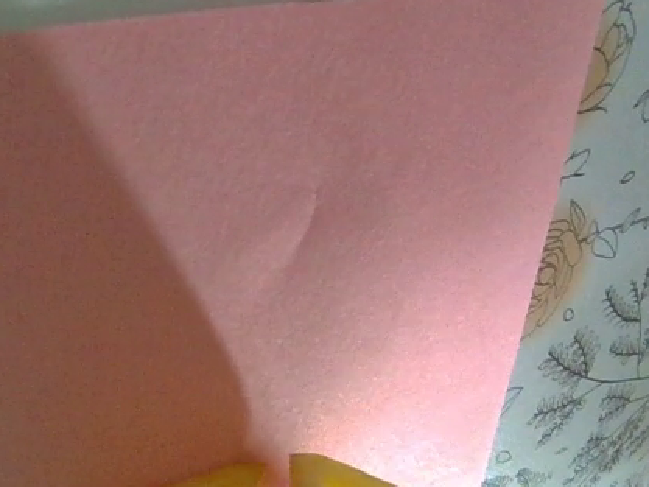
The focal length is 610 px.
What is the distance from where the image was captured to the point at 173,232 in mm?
64

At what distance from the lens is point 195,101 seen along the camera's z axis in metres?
0.060

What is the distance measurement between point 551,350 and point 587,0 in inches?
2.91

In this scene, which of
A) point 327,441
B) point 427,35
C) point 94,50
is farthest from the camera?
point 327,441

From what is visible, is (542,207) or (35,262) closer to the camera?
(35,262)

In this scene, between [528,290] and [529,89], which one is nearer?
[529,89]

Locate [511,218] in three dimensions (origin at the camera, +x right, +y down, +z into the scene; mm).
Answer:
(30, -4, 100)

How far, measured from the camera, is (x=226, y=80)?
0.202ft

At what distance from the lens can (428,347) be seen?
0.333 ft

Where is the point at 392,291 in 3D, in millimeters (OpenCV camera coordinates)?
(10, 7, 90)

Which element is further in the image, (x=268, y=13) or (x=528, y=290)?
(x=528, y=290)

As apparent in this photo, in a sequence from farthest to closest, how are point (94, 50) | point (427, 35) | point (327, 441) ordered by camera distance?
1. point (327, 441)
2. point (427, 35)
3. point (94, 50)

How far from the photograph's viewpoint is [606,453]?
0.612 feet

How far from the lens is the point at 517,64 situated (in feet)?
0.284

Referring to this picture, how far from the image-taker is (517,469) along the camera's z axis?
5.92 inches

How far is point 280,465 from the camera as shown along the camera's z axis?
9.0cm

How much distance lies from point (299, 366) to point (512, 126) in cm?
4.6

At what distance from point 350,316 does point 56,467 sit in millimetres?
43

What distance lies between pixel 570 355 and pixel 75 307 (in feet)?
0.379

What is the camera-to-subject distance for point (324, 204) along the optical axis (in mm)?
76

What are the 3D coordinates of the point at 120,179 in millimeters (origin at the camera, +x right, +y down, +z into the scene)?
(-20, -6, 59)

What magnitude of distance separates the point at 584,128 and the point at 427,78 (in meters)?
0.042
